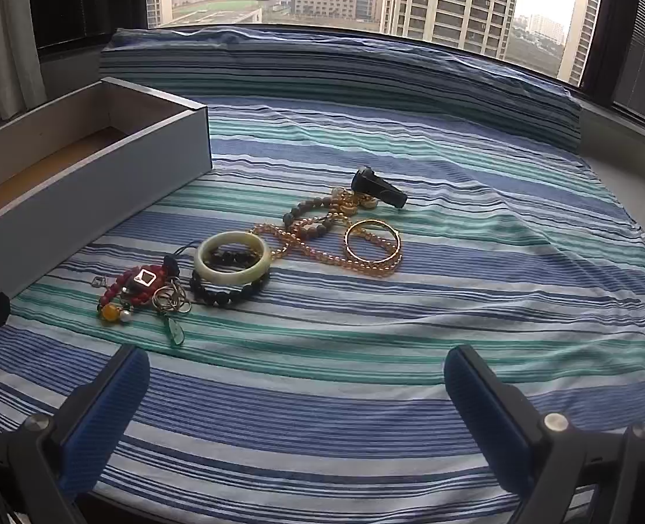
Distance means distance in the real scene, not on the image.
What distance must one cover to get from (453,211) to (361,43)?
46.1 cm

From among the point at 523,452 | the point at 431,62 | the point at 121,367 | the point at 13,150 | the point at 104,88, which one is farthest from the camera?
the point at 431,62

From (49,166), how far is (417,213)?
0.605 m

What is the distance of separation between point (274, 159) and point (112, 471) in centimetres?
45.9

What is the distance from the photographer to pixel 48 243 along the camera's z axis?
0.315 metres

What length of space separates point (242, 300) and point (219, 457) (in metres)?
0.154

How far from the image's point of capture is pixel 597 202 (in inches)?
21.74

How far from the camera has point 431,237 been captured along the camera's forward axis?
0.429 metres

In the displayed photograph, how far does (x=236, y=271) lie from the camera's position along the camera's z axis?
14.31 inches

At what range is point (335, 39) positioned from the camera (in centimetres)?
68.2

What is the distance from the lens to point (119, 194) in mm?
375

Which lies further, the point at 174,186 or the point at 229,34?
the point at 229,34

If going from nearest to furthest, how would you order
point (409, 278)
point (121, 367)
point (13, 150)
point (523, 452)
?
point (523, 452) < point (121, 367) < point (409, 278) < point (13, 150)

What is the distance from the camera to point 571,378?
29.5 cm

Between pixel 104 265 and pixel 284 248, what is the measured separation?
0.677 ft

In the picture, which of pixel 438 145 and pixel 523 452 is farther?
pixel 438 145

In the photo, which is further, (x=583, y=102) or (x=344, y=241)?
(x=583, y=102)

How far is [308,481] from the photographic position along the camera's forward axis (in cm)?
22.9

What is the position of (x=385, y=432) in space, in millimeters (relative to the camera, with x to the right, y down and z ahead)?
(52, 137, 261)

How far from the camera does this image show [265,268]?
0.347m

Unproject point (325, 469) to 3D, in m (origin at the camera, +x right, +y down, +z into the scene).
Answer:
(0.004, 0.156, 0.237)

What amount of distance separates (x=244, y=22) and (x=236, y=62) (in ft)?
0.706

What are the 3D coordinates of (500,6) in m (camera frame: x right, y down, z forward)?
(0.496, -0.669, 0.690)
